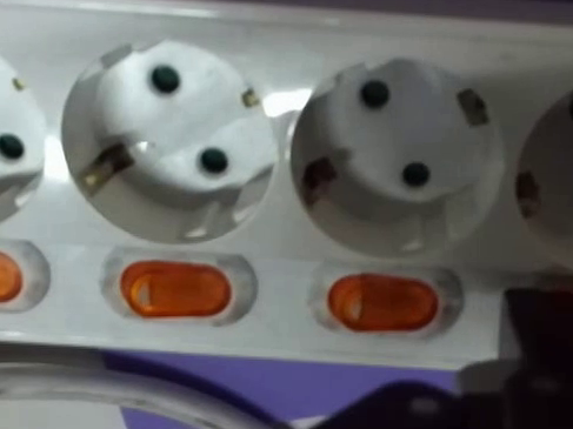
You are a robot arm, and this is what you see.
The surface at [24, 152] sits 0.188 m from the camera.
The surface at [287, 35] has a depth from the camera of 0.153 m.
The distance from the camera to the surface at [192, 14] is 0.154 m.
